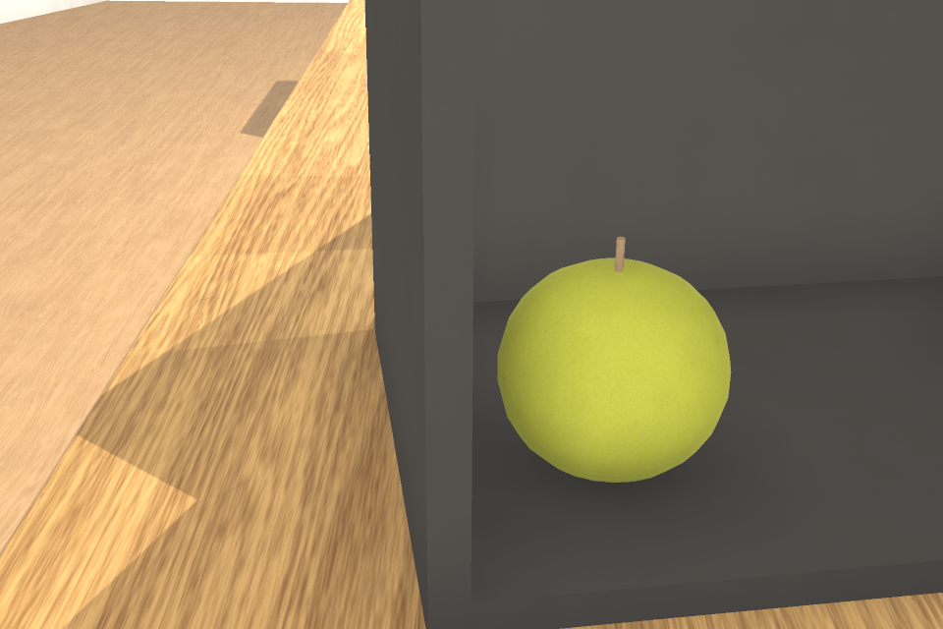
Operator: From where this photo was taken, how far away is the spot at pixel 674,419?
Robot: 0.326 metres
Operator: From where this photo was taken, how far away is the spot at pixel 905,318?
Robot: 0.468 metres
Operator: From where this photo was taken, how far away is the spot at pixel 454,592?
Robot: 0.301 metres
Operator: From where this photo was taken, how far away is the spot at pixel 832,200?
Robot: 0.485 metres
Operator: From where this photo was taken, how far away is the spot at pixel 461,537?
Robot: 0.294 metres
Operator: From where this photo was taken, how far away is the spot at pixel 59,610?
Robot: 0.317 metres
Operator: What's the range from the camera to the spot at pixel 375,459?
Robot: 0.389 metres
